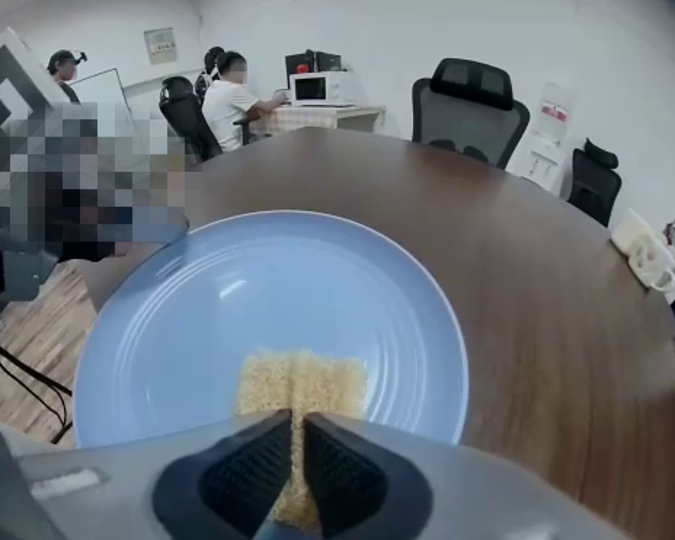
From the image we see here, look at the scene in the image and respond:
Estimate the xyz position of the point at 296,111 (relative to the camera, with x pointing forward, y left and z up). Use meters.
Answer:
(1.623, 0.284, 1.300)

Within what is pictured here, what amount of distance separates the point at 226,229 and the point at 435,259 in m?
0.215

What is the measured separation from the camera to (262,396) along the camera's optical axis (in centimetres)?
10.6

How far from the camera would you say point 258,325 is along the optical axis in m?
0.156

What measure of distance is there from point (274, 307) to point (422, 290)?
113 mm

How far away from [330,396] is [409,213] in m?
0.259

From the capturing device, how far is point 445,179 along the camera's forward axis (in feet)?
1.365

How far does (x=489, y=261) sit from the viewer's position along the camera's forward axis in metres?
0.243

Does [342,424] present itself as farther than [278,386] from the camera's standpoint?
No

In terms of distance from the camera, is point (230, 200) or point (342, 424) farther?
point (230, 200)

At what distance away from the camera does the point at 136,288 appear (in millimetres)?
140

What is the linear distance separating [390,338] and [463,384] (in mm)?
57

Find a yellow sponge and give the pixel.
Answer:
[297,371]

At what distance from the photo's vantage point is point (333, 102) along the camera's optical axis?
1555mm

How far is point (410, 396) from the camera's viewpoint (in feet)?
0.392

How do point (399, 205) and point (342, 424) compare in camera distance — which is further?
point (399, 205)

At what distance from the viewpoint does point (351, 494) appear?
57 mm

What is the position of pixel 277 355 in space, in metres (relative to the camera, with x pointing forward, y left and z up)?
(0.118, 0.034, -0.050)
